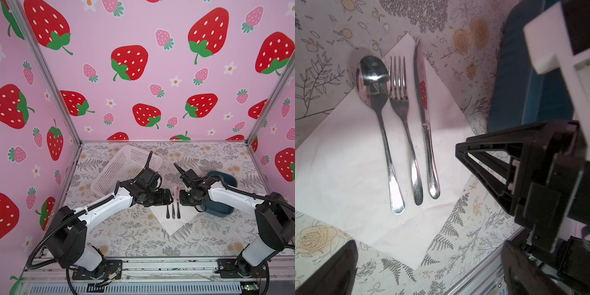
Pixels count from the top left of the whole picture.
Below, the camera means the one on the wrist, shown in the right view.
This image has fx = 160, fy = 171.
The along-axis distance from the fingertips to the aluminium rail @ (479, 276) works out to 124mm.
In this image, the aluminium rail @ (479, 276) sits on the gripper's right.
